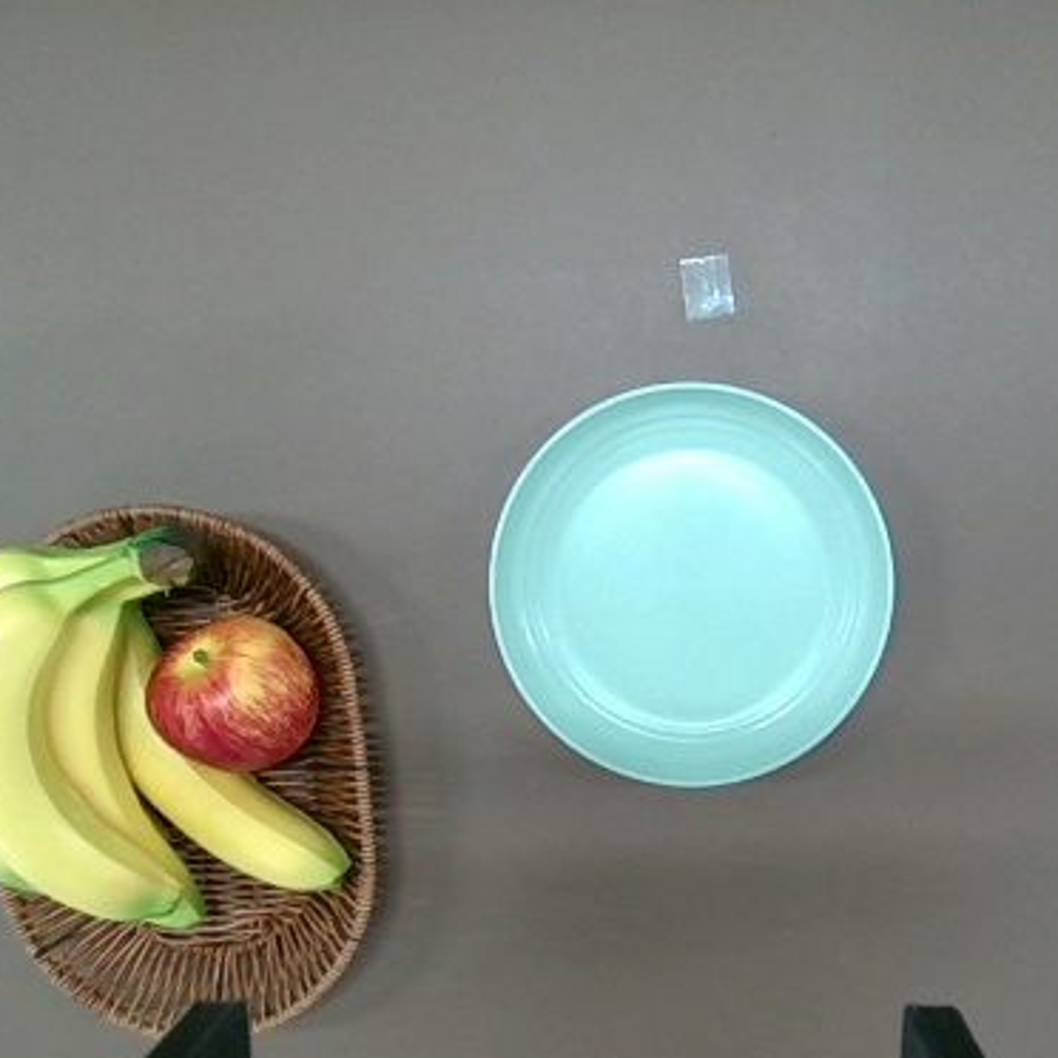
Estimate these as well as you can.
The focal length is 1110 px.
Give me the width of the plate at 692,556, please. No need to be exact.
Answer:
Somewhere near 8 inches.
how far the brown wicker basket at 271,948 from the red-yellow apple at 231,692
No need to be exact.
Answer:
I'd say 6 inches.
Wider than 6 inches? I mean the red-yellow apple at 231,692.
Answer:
no
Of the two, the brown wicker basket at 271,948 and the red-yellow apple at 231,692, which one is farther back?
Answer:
The brown wicker basket is the farther one.
